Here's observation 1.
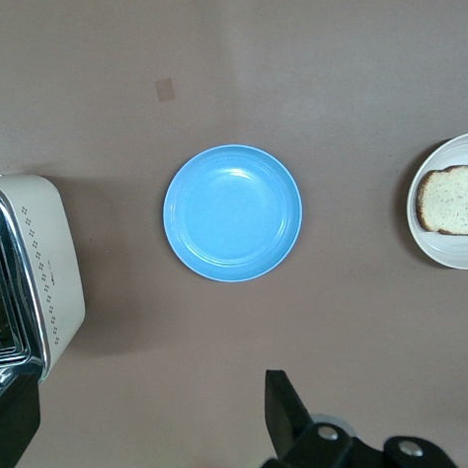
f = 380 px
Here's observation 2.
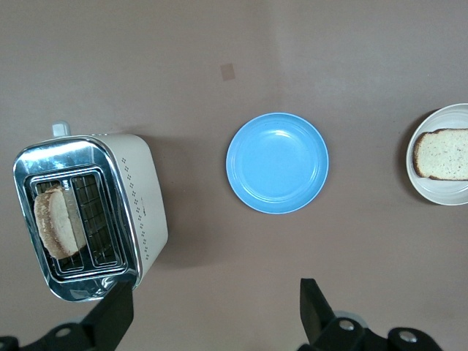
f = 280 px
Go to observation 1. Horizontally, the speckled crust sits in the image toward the right.
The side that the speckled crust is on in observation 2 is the right.
